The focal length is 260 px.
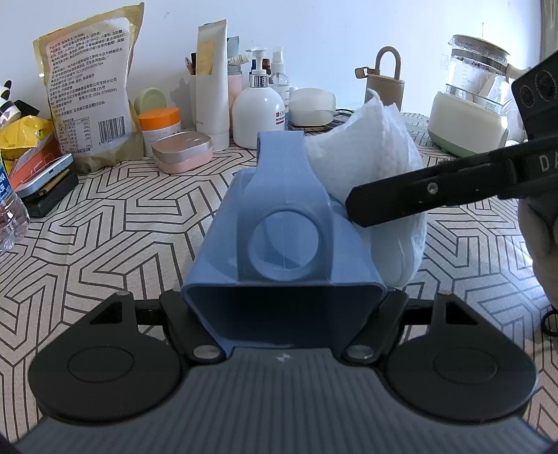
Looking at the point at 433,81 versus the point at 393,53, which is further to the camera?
the point at 433,81

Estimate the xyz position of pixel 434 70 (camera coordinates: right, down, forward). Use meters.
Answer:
(0.464, -0.448, 0.602)

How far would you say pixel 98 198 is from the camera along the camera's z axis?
0.237 metres

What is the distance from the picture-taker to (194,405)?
1.67 inches

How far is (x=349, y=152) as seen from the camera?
11.1 cm

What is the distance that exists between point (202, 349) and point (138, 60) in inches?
18.48

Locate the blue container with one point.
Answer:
(283, 244)

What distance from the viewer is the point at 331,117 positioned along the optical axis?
408mm

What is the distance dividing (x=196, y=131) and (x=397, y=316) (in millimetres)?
328

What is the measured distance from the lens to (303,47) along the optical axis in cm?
44.8

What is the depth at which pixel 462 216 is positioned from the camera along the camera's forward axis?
0.236 meters

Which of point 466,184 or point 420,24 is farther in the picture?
point 420,24

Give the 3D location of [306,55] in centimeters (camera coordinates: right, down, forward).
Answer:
(5.1, -33.3, 46.0)

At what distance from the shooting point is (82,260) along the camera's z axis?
6.52 inches

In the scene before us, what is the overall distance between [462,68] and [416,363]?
0.494 m

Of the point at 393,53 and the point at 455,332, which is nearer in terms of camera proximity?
the point at 455,332

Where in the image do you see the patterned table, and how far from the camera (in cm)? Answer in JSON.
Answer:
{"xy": [105, 217], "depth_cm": 21.4}

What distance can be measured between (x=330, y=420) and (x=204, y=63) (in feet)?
1.160

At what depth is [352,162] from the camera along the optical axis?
0.363ft
